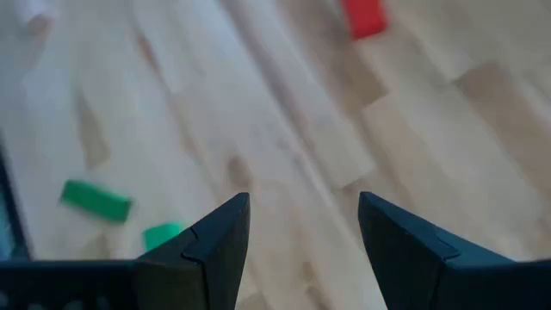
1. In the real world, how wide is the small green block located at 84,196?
Around 1.0 in, I'd say.
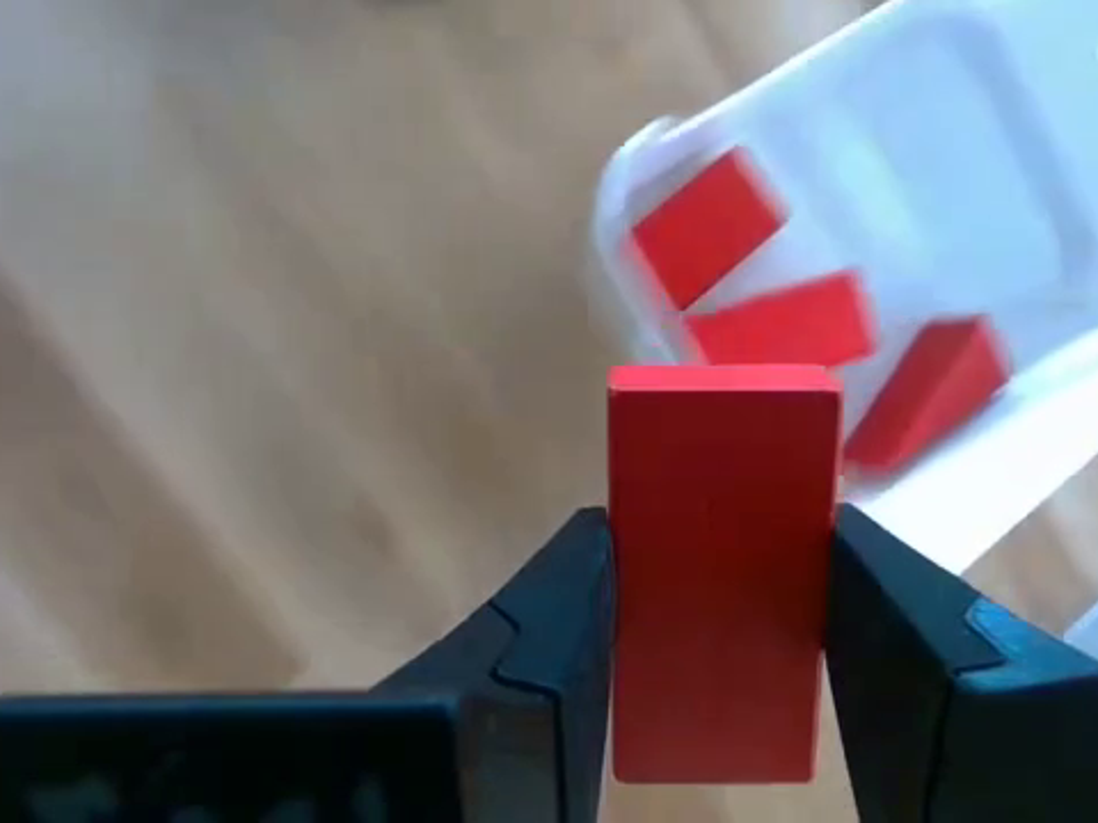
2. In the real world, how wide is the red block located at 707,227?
Around 1.2 in, I'd say.
